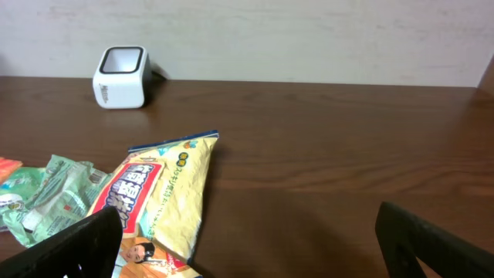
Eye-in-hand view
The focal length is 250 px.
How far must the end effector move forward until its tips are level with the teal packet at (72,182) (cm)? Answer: Close to 14.8 centimeters.
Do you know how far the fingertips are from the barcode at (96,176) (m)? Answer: I'd put it at 0.265 meters.
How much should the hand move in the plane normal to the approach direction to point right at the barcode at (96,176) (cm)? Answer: Move 17.6 centimeters to the left and 9.2 centimeters down.
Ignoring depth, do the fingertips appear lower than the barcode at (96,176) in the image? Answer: Yes.
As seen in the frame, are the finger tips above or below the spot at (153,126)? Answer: The finger tips appear below the spot at (153,126) in the frame.
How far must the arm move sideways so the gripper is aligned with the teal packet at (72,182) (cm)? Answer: 18.4 centimeters to the left, more or less.
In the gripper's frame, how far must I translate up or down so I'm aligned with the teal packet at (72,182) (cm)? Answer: Go 8.2 centimeters down.
